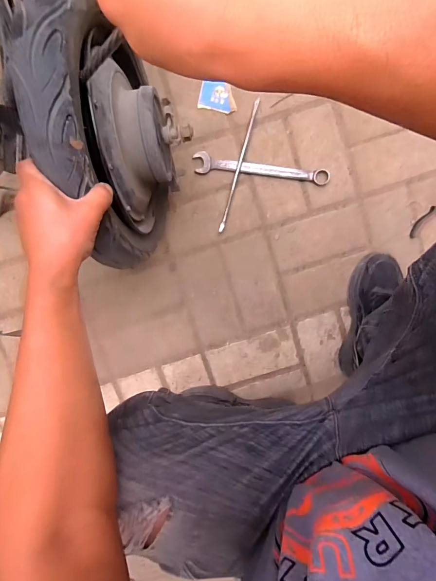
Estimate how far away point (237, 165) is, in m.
0.647
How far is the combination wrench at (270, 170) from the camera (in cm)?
66.0
